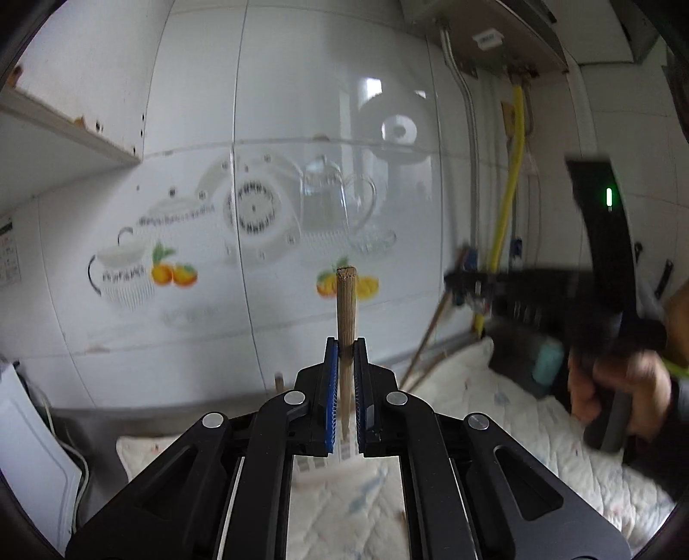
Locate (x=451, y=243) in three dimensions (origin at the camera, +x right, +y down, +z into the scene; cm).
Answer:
(18.9, -6.5, 45.6)

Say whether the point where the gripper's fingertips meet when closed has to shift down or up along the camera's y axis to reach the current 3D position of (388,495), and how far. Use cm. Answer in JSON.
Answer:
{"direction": "down", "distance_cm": 27.7}

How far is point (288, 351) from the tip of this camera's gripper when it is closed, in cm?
27.1

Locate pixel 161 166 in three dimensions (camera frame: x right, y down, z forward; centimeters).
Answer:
(-22.9, -13.9, 24.6)

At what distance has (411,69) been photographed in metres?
0.341

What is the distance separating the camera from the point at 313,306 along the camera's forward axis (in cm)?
37.7

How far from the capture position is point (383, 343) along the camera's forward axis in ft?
1.463

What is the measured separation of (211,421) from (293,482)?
0.344m

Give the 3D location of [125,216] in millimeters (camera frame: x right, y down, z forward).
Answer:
(-278, -78, 239)

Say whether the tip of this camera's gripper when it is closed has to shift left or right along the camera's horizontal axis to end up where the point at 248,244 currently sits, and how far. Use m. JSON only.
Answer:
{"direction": "left", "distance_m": 0.125}

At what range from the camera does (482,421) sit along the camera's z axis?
0.206 feet

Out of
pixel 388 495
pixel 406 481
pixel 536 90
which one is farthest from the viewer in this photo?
pixel 536 90

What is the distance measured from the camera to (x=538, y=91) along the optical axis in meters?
0.409

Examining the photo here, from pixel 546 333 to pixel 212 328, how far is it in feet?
1.183

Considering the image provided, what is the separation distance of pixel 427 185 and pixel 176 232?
0.380 metres

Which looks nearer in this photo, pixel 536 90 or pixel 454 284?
pixel 454 284

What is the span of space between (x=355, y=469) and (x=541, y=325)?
0.358m

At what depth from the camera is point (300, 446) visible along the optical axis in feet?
0.208

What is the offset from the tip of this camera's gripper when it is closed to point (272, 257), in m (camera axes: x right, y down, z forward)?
(-0.097, -0.063, 0.205)

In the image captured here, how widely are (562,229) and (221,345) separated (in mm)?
729

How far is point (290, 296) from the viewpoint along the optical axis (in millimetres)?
359

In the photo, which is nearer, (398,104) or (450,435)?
(450,435)

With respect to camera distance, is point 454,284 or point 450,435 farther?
point 454,284

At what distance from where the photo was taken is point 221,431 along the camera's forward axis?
60 millimetres

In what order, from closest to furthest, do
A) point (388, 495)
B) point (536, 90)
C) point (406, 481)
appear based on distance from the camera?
1. point (406, 481)
2. point (388, 495)
3. point (536, 90)

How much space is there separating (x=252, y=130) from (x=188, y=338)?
28.7cm

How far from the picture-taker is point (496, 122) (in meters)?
0.444
